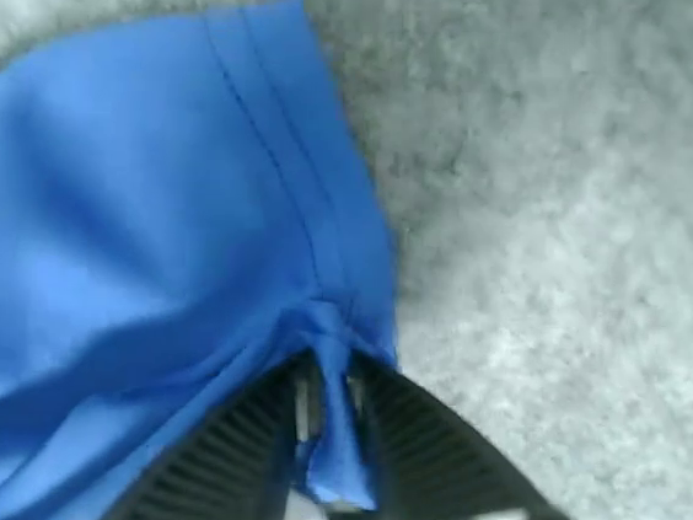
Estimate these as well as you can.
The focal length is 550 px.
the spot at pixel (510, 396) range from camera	0.136 m
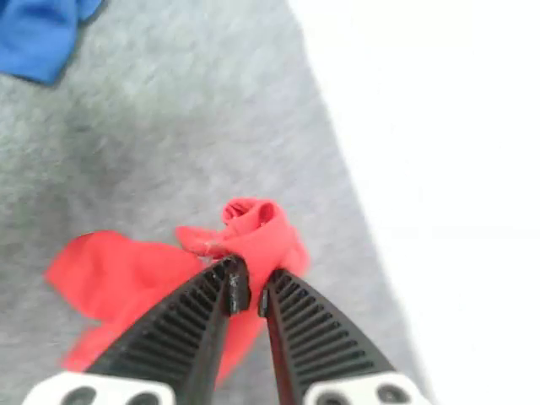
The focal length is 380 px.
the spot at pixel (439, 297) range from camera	0.496 m
